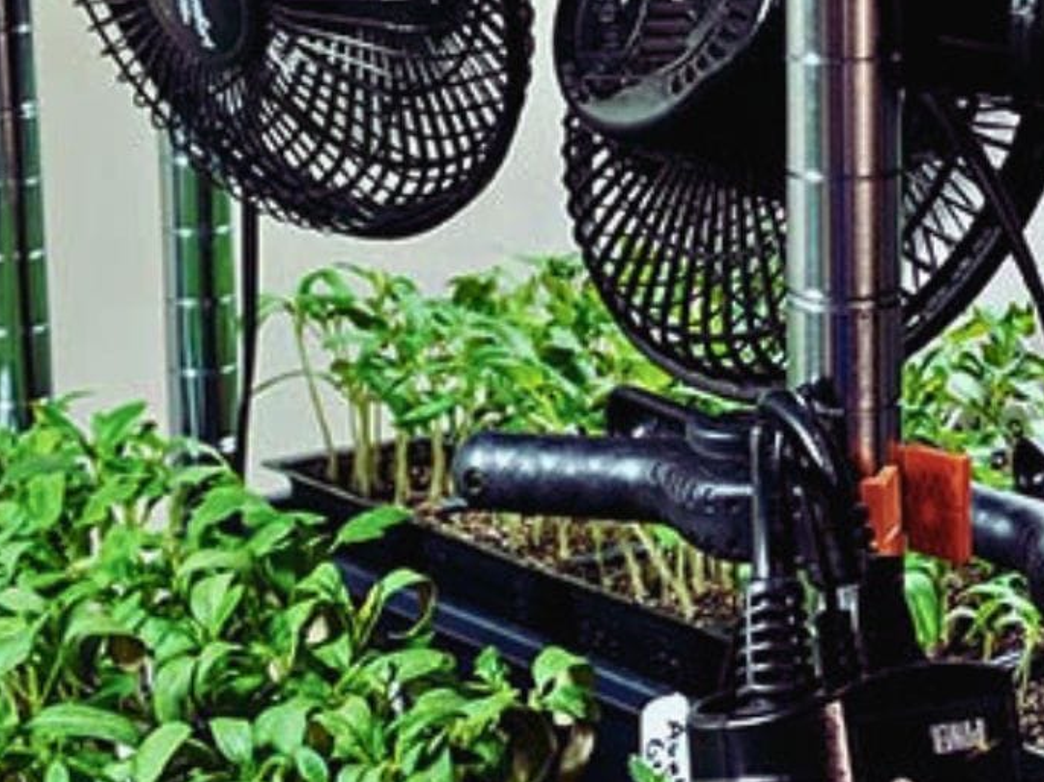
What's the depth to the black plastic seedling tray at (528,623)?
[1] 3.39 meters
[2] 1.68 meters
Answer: [2]
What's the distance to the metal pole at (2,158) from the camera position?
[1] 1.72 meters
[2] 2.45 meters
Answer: [1]
